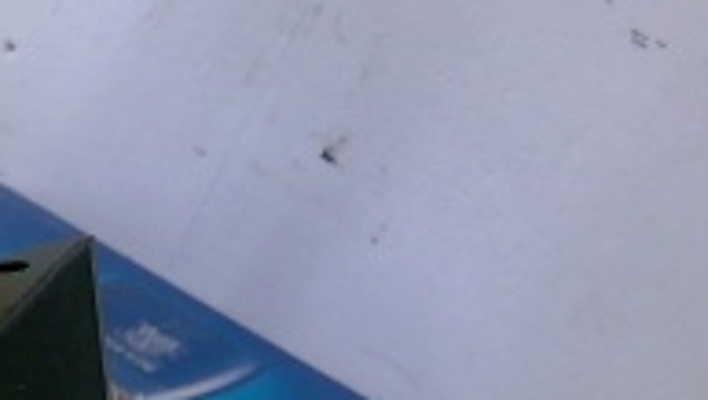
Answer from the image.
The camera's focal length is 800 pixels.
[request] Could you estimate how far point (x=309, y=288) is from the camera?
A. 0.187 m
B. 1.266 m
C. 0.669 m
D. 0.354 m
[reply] D
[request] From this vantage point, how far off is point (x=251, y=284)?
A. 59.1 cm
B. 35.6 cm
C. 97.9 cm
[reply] B
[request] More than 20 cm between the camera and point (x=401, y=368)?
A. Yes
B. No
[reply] A
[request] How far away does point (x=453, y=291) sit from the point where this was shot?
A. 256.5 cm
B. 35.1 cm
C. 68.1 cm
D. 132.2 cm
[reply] B
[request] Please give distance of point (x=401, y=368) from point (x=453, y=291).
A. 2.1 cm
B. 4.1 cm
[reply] B
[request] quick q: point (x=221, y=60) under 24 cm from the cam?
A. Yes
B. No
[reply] B
